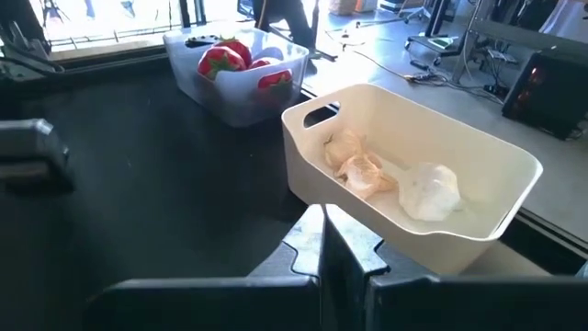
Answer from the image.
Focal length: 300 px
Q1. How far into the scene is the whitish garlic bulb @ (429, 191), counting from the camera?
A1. Around 269 millimeters

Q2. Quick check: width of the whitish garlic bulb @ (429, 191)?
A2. Around 54 millimeters

